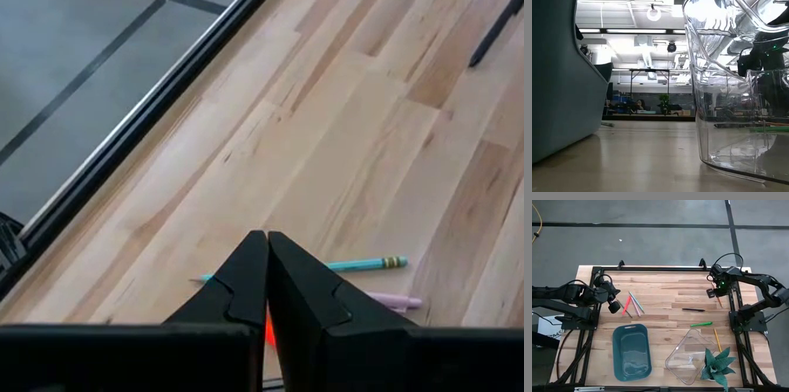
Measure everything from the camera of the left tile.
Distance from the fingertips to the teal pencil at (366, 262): 24 cm.
